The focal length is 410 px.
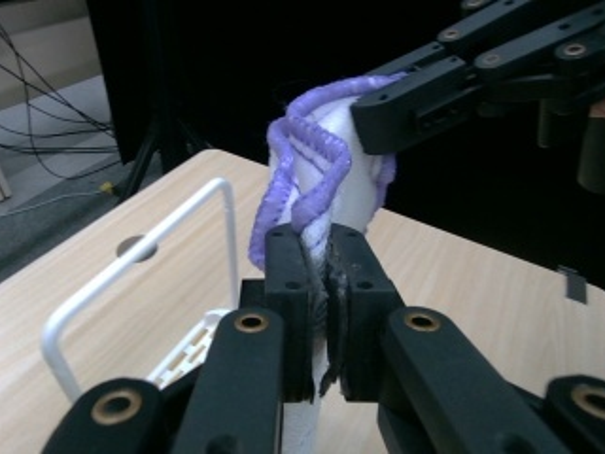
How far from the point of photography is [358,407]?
364 mm

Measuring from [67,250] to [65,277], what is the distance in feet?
0.143

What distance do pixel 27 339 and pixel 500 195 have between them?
1038mm

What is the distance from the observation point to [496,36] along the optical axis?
15.4cm

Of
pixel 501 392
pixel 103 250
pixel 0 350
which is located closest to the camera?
pixel 501 392

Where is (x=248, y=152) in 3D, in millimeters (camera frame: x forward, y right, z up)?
(1398, -187, 256)

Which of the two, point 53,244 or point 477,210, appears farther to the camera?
point 53,244

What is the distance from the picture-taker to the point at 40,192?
58.59 inches

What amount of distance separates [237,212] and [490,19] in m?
0.437

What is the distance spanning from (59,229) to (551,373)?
1.438 meters

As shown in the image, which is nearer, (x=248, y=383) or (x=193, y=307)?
(x=248, y=383)

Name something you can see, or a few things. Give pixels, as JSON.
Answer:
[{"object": "white wire rack", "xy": [116, 269]}, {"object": "purple hem", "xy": [293, 193]}]

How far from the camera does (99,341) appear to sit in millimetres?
387

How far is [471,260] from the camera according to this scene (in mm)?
523

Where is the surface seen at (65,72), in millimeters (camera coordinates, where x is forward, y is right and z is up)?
(1437, -871, 566)

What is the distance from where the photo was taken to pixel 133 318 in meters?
0.411

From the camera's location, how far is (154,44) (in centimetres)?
123.0

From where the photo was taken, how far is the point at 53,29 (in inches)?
52.51
